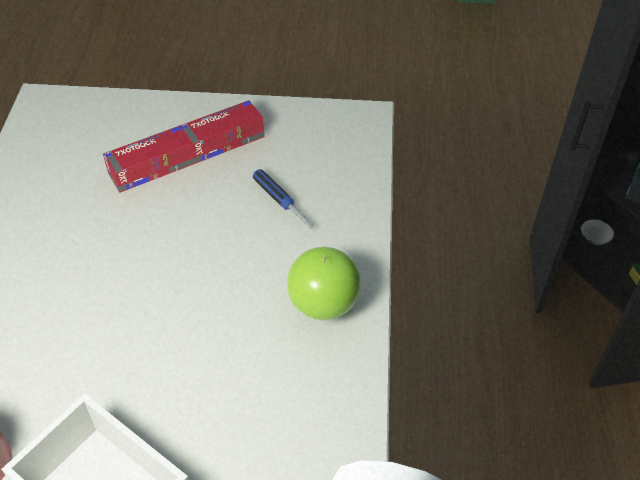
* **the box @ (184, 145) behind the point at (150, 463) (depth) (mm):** 282
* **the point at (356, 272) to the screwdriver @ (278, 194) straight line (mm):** 185
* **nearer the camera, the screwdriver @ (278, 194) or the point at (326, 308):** point at (326, 308)
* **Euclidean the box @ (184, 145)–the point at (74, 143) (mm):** 167
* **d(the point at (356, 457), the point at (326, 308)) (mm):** 160
